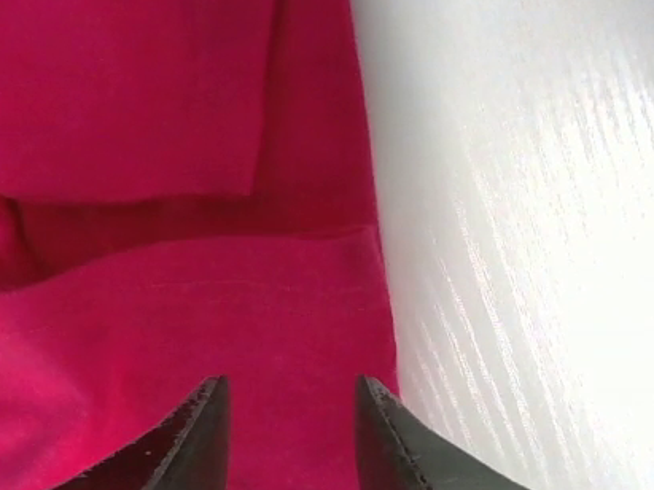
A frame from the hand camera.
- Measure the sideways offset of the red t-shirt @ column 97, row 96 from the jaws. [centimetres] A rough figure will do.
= 6 to the left
